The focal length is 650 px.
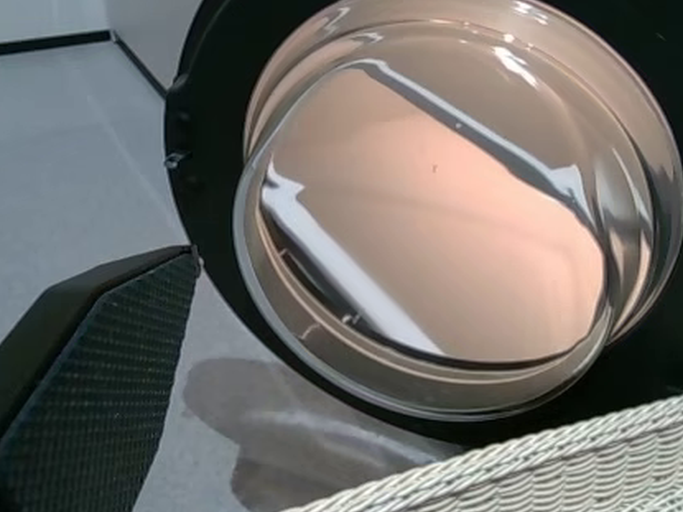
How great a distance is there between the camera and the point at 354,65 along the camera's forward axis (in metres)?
0.36

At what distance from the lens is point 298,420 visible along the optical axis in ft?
2.67

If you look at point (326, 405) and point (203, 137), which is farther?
point (326, 405)

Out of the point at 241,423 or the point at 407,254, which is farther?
the point at 241,423

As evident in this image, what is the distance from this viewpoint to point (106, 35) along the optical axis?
67.34 inches

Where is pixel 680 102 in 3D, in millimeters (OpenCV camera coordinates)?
(184, -83, 330)

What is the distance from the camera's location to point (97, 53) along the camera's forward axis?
1649mm

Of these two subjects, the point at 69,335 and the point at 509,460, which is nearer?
the point at 69,335

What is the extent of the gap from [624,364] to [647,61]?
0.22 metres

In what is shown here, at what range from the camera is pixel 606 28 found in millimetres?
322

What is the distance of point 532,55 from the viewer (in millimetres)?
331

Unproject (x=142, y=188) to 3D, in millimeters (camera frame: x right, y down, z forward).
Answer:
(-360, -124, 1211)

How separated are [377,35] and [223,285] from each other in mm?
253

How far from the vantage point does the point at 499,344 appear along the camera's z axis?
1.343 ft

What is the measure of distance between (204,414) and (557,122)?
618mm

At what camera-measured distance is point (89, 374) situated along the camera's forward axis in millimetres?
81

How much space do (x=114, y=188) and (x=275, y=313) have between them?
87.3 centimetres
